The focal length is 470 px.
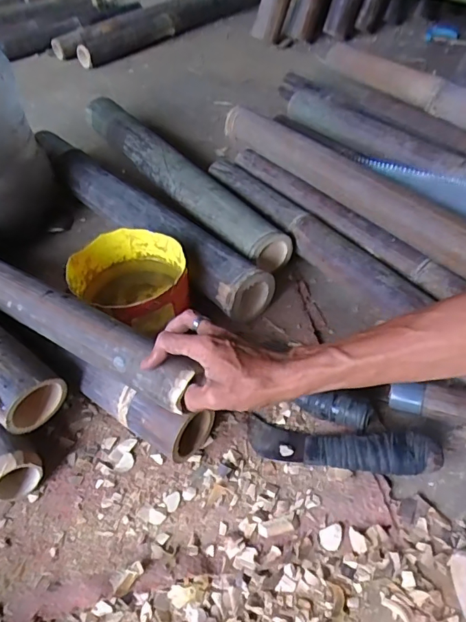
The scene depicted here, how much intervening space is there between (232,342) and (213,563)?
221 millimetres

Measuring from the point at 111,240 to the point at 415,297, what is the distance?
412 millimetres

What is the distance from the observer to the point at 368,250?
0.669m

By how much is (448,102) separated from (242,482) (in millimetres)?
726

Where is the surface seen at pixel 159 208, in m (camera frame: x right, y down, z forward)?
(-0.113, -0.156, 0.718)

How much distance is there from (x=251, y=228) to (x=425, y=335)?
37.7 centimetres

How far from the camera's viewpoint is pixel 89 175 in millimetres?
804

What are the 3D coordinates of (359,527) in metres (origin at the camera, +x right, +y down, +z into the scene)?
(0.127, 0.217, 0.472)

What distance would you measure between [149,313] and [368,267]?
0.968ft

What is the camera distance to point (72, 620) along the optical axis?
43.5 cm

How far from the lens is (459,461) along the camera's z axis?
20.18 inches

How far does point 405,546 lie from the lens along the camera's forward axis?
1.507 ft

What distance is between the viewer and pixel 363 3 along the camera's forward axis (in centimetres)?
127.0

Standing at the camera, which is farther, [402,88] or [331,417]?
[402,88]

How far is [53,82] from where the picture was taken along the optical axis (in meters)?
1.203

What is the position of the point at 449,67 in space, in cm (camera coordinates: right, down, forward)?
(54.6, -61.3, 118.6)

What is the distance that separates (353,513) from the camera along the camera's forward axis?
1.570 ft

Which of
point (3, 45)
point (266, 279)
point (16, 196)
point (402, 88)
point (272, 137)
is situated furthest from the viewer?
point (3, 45)

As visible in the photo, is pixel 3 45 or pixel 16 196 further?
pixel 3 45

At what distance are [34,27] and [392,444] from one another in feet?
5.007

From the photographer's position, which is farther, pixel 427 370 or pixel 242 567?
pixel 242 567

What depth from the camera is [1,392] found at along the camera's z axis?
46.9 centimetres

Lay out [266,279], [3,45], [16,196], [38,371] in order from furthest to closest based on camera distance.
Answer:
[3,45]
[16,196]
[266,279]
[38,371]
